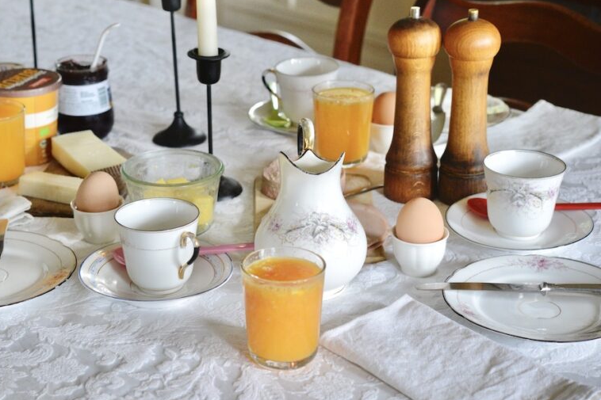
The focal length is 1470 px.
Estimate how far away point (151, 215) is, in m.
1.401
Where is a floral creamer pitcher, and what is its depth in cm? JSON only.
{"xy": [315, 213], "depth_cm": 135.5}
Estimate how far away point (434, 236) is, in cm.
139.8
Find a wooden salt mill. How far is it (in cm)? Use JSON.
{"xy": [411, 108], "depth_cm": 152.3}
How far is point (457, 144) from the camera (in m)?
1.527
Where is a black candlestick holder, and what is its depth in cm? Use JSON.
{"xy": [179, 123], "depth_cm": 176.5}
